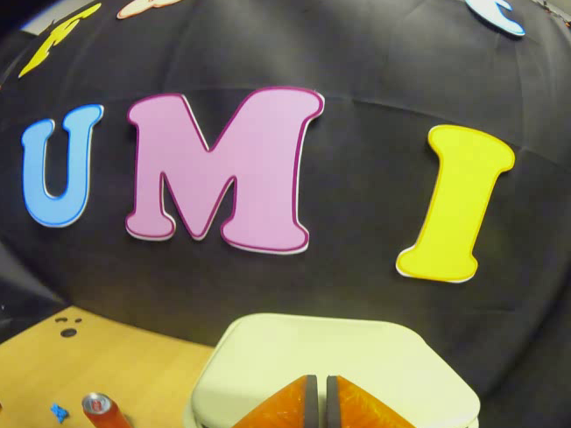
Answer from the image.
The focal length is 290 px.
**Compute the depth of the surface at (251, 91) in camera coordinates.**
0.419 m

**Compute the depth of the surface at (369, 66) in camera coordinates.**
0.384 m

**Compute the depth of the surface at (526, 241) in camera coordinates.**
0.386 m

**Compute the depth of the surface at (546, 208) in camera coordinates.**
0.364 m

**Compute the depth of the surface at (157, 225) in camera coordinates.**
0.494 m

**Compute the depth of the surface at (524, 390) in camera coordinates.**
0.360 m

